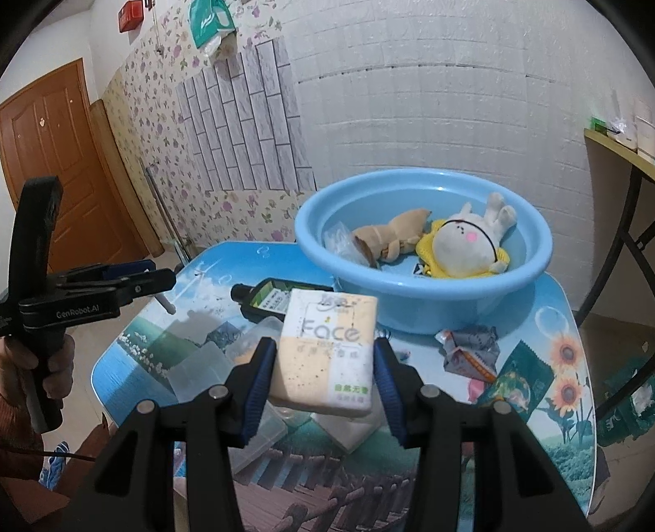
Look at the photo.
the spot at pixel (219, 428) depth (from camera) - 5.8 cm
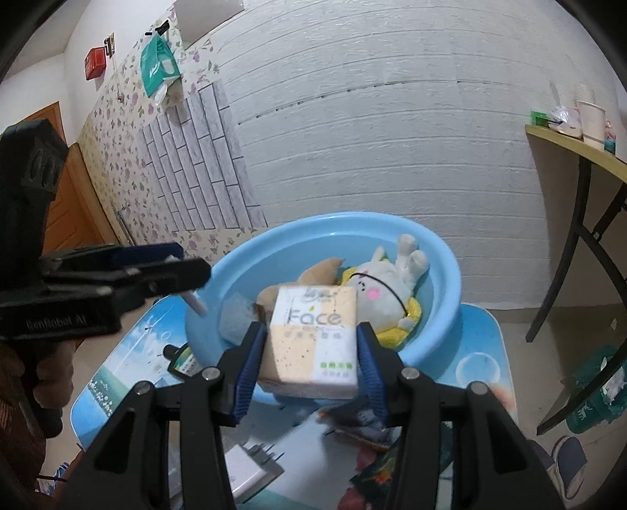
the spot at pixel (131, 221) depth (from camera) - 129.7 cm
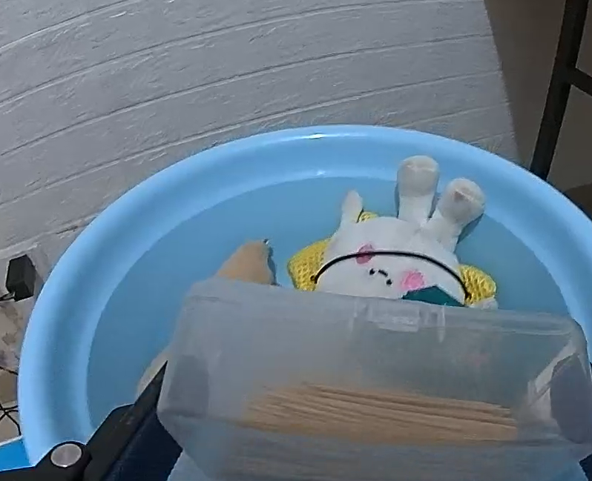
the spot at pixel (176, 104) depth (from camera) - 63.1 cm
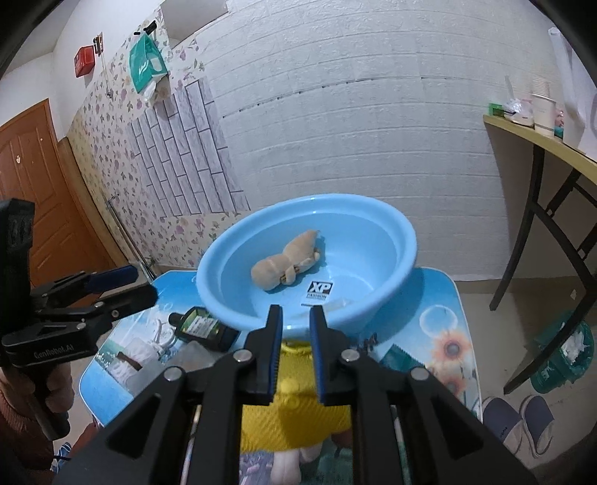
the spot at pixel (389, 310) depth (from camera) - 26.1 cm
